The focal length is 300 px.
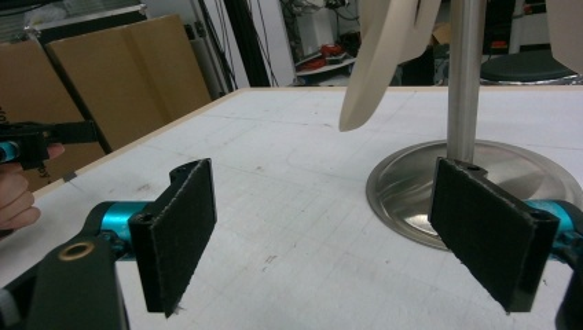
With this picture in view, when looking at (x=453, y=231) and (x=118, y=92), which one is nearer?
(x=453, y=231)

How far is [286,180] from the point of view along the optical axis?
0.312 metres

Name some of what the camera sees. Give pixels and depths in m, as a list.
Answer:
- pole (464, 76): 0.192 m

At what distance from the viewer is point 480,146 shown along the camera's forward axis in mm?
267

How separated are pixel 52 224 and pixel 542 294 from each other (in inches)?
18.23

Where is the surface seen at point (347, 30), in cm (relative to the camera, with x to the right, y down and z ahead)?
(57.0, -136.9, 305.5)

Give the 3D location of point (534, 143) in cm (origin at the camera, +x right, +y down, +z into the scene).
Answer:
(21.4, -1.8, 26.2)

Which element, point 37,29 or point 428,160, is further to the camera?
point 37,29

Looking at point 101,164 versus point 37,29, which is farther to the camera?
point 37,29

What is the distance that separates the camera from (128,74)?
5.787 feet

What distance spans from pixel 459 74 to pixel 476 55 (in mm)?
14

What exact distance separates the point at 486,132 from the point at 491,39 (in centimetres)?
264.3

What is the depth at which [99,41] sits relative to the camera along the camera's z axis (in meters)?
1.648

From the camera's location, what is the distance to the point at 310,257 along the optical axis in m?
0.215

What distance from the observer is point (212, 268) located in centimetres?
22.9

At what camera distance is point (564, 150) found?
24.6 centimetres

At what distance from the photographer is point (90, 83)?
164.1 cm

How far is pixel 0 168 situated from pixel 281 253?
0.300m
